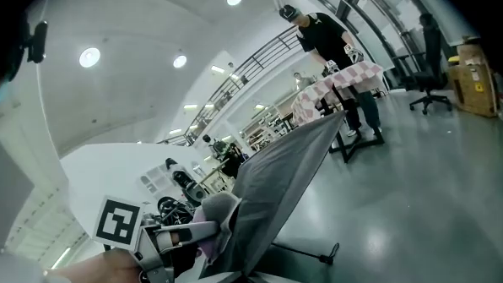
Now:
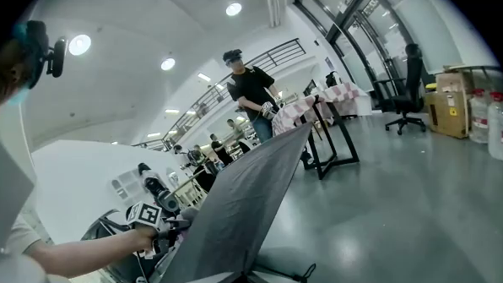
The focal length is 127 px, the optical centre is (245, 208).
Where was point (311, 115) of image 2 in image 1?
[332, 98]
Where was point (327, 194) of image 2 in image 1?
[353, 177]
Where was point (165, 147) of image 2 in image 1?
[188, 142]
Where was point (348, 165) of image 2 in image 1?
[373, 148]
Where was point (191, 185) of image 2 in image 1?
[215, 176]
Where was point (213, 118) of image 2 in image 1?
[231, 109]
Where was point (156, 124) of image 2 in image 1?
[177, 121]
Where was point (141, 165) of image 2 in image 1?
[168, 160]
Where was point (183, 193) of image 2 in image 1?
[209, 184]
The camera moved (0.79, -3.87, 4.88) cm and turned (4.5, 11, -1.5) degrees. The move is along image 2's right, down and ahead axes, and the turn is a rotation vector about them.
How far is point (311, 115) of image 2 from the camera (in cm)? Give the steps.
Same point in image 1: (332, 98)
Lens distortion: too large to triangulate
Depth: about 124.2 cm
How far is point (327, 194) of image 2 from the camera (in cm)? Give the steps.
Same point in image 1: (353, 177)
Lens distortion: too large to triangulate
Depth: about 95.6 cm
